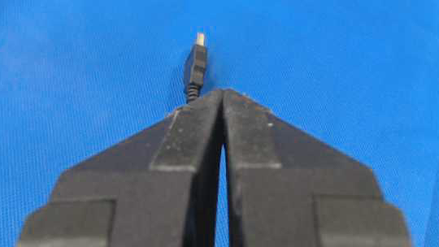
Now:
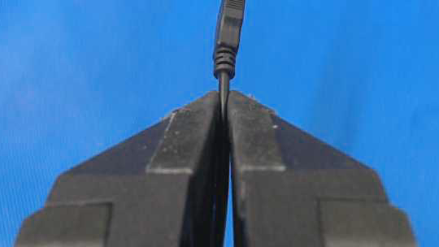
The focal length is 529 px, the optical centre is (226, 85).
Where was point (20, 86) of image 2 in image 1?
[36, 52]
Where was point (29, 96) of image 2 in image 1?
[43, 61]
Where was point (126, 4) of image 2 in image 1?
[140, 4]
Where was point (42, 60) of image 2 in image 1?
[59, 35]
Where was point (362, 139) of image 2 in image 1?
[335, 144]
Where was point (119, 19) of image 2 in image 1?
[132, 14]
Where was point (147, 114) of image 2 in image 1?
[148, 93]
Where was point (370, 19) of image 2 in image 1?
[349, 52]
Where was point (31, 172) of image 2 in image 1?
[36, 124]
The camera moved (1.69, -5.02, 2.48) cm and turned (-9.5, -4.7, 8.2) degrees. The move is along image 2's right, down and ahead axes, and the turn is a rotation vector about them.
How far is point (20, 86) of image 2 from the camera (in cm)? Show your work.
Match in image 1: (36, 52)
Lens distortion: small
With the camera's turn undone = (36, 52) rotated by (9.5, 4.7, -8.2) degrees = (71, -11)
Shift in y = -11 - 86 = -97 px
Pixels from centre = -11 - 85 = -96 px
Depth = (focal length * move down - pixels from centre * move ahead) / shift = (529 * (-5.02) - (-96) * 2.48) / (-97) = (-2655.58 - (-238.08)) / (-97) = -2417.5 / (-97) = 24.9 cm
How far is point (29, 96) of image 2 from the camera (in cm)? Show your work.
Match in image 1: (43, 61)
Lens distortion: small
With the camera's turn undone = (43, 61) rotated by (9.5, 4.7, -8.2) degrees = (80, -3)
Shift in y = -3 - 96 = -99 px
Pixels from centre = -3 - 85 = -88 px
Depth = (focal length * move down - pixels from centre * move ahead) / shift = (529 * (-5.02) - (-88) * 2.48) / (-99) = (-2655.58 - (-218.24)) / (-99) = -2437.34 / (-99) = 24.6 cm
